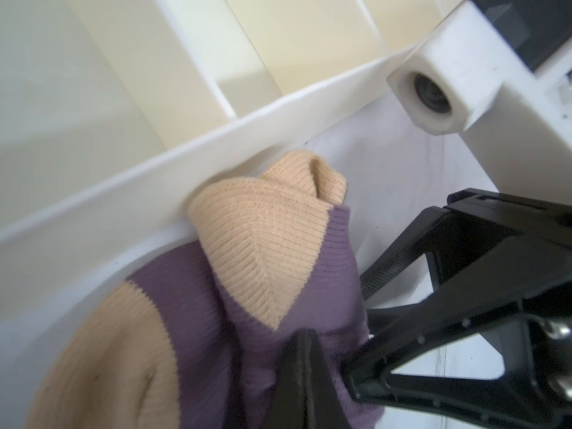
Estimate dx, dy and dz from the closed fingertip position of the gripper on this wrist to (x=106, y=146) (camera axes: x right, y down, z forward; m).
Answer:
(-0.078, -0.075, 0.007)

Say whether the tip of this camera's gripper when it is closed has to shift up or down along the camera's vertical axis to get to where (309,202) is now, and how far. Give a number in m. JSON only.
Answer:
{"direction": "up", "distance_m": 0.053}

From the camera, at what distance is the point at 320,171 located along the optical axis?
82 mm

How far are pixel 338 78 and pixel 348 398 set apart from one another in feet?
0.369

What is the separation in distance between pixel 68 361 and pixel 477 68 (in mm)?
151

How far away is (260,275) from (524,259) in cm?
8.3

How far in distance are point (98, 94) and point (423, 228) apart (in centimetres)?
15.7

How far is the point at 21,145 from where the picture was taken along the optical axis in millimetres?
91

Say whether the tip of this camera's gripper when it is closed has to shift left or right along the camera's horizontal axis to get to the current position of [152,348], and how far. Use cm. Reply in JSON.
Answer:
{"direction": "left", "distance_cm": 4.7}

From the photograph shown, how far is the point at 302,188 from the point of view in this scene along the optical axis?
8.0 centimetres

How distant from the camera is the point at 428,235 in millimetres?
117

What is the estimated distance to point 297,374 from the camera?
0.234 feet

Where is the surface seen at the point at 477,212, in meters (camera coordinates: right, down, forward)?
(0.086, -0.001, 0.102)

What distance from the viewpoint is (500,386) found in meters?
0.084

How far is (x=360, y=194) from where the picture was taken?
15.9 cm

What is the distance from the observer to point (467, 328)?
0.246ft

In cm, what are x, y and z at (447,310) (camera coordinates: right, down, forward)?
(5.4, 3.0, 7.6)

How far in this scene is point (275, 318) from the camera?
0.078m

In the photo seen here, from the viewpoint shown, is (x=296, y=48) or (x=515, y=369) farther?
(x=296, y=48)

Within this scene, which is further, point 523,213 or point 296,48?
point 296,48

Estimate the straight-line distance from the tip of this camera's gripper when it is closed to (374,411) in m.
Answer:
0.041

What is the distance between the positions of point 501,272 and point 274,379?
80mm

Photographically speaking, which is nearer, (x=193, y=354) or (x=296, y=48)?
(x=193, y=354)

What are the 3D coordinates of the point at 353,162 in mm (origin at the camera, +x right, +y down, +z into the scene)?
(47, -34, 163)

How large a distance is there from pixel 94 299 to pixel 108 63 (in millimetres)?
90
